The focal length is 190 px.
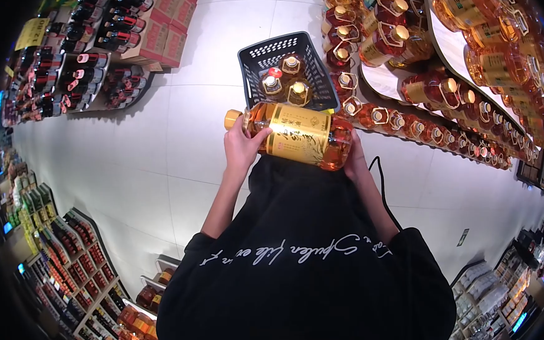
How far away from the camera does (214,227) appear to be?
412 millimetres

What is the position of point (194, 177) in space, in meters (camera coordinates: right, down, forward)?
(-0.829, 0.082, 1.963)

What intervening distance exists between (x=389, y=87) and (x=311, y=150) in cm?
71.0

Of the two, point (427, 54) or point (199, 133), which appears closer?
point (427, 54)

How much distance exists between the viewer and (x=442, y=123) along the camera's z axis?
1.089 meters

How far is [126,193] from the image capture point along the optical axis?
1.671 metres

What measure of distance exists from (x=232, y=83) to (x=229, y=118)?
1.333 meters

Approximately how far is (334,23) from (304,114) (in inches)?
37.04

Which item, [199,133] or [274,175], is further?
[199,133]

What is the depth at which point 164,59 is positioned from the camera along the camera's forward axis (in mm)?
1144

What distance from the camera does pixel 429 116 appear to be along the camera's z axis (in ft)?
3.553

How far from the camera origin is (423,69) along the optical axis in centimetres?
70.9

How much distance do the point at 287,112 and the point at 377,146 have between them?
1.189 metres

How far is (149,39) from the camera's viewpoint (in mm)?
897

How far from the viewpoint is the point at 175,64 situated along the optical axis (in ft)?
4.295

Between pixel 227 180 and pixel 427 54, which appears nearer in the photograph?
pixel 227 180

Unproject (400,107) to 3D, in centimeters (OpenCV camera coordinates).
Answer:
(90.2, -44.6, 109.9)

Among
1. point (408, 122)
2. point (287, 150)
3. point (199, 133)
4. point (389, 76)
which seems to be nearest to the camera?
point (287, 150)

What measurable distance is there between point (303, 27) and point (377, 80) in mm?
818

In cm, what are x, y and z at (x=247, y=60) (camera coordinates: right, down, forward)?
(-14.1, -59.7, 93.1)

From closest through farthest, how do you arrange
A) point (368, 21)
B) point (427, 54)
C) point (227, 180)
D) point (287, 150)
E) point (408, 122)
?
1. point (227, 180)
2. point (287, 150)
3. point (427, 54)
4. point (368, 21)
5. point (408, 122)

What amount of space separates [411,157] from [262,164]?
4.663 feet

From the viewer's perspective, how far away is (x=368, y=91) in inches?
46.42
